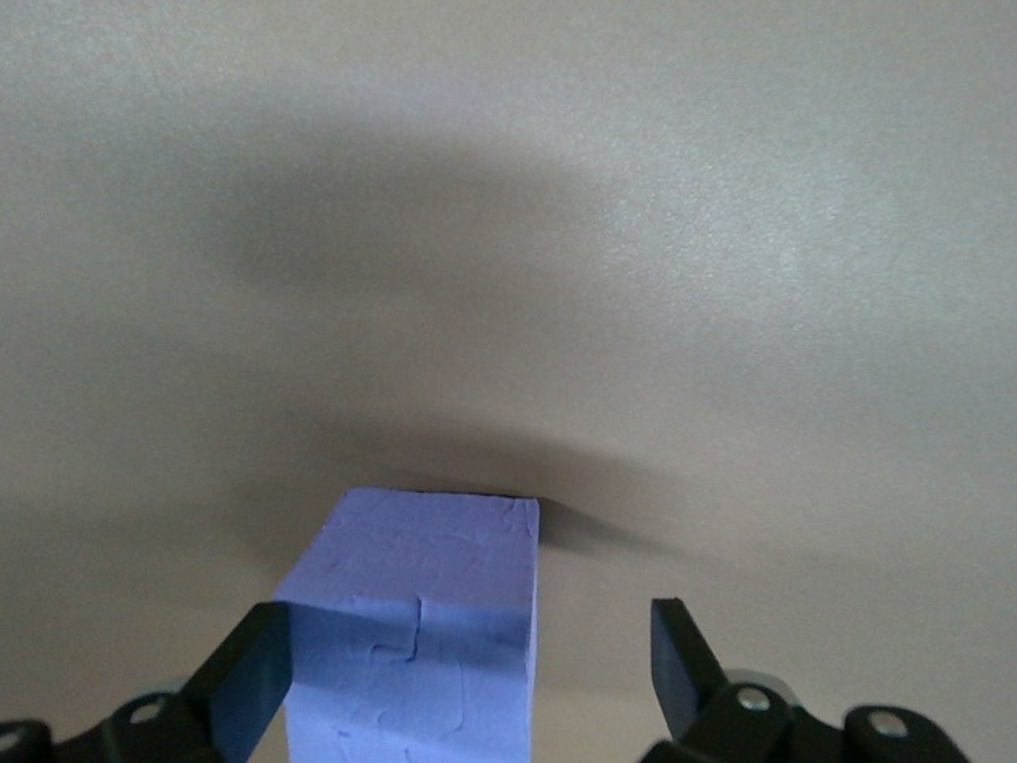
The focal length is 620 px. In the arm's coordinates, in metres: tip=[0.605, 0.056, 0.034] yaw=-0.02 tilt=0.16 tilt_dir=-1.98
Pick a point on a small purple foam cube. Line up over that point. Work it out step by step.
Small purple foam cube: at (415, 592)
Spot straight below the gripper: (471, 607)
Gap right in the picture: about -0.012 m
Gap up in the picture: about 0.015 m
Picture right, in the arm's axes = (cos(yaw), sin(yaw)) = (cos(-0.02), sin(-0.02)) = (1.000, -0.020)
Picture up, in the arm's axes = (-sin(yaw), cos(yaw)) = (0.020, 1.000)
Move = gap right * picture right + gap up * picture up = -0.012 * (1.000, -0.020) + 0.015 * (0.020, 1.000) = (-0.012, 0.015) m
New position = tip + move = (0.605, 0.056) + (-0.012, 0.015) = (0.593, 0.071) m
Distance to move = sqrt((-0.012)^2 + 0.015^2) = 0.019 m
Lined up already (within 0.02 m)? 0.019 < 0.02, so yes
